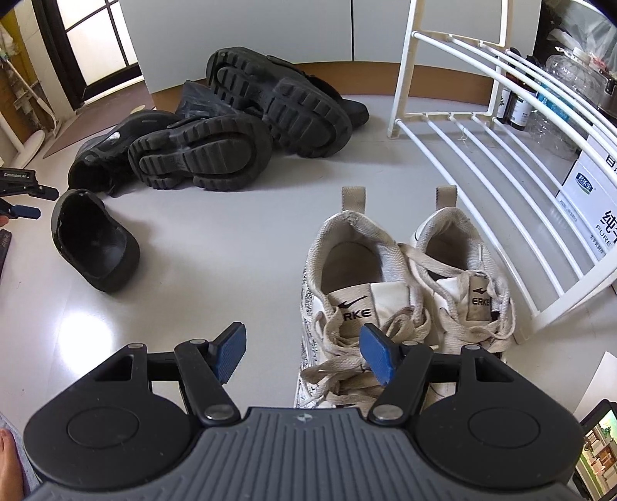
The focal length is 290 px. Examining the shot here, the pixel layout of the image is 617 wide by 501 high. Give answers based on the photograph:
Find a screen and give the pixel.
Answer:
(597, 454)

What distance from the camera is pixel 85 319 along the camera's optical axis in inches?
12.64

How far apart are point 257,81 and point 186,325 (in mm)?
358

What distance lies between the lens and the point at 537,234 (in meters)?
0.337

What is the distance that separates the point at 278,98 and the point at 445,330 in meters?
0.374

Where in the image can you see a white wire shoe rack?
[481, 153]

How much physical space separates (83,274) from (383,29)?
28.38 inches

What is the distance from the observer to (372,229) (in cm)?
23.1

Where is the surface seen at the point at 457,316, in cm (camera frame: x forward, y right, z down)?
(17.4, 10.5, 3.7)

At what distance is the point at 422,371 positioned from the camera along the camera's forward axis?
2.76 inches

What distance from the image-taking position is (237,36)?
0.454 metres

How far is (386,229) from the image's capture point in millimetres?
362

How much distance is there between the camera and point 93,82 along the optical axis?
33.39 inches

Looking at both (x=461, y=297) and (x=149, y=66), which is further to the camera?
(x=149, y=66)

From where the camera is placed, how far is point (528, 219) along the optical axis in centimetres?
35.6

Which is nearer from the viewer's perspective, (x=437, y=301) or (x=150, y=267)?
(x=437, y=301)

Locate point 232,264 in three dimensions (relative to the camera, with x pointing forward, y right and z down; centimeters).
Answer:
(35.3, -9.0, 0.2)

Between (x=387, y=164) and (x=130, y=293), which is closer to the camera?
(x=130, y=293)

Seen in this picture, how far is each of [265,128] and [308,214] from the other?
0.138m
